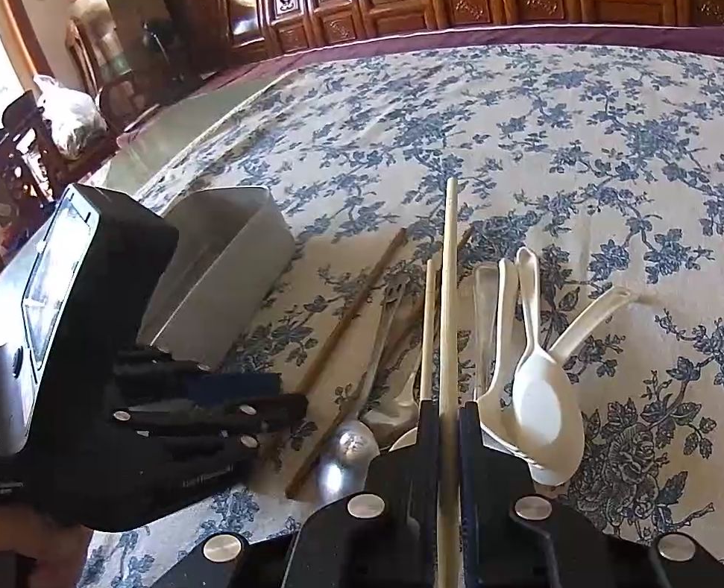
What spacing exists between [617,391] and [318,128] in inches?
18.63

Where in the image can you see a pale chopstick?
(449, 367)

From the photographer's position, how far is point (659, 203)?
274 millimetres

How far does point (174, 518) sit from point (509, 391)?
0.671 feet

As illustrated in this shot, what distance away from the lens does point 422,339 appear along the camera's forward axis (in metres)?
0.255

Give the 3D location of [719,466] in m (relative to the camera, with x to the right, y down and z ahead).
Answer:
(0.156, 0.079, 0.148)

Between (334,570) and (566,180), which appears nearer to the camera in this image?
(334,570)

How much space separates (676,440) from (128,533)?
0.312m

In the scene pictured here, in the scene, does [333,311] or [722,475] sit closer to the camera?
[722,475]

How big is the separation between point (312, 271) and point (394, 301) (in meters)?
0.081

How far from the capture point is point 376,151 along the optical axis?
0.439 metres

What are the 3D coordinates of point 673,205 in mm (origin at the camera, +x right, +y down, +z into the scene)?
(219, -66, 268)

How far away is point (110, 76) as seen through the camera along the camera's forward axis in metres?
1.681

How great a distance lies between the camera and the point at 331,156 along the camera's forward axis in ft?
1.530

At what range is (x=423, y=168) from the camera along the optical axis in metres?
0.398

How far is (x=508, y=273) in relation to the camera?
0.896ft

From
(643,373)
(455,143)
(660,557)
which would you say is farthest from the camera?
(455,143)

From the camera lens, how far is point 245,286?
0.321 meters
